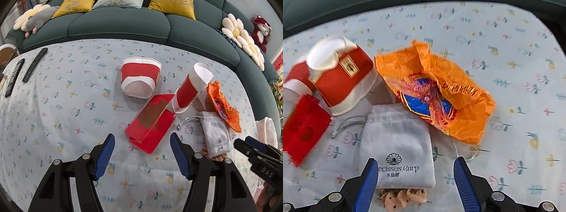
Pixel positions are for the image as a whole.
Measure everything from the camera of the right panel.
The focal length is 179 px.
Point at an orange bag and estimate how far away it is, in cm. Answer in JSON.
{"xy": [438, 95], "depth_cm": 20.4}
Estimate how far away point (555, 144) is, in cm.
16.7
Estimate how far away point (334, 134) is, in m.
0.215
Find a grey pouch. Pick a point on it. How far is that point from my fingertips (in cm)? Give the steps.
Where the fingertips would meet: at (417, 168), depth ≈ 12.9 cm
Grey pouch: at (397, 141), depth ≈ 18.2 cm
Ahead = object depth − fingertip depth = 18.2 − 12.9 = 5.3 cm
Right of the fingertips ≈ -2.0 cm
Down from the fingertips ≈ -1.3 cm
Distance = √(ahead² + right² + down²) = √(5.3² + (-2.0)² + (-1.3)²) = 5.8 cm
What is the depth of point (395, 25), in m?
0.281
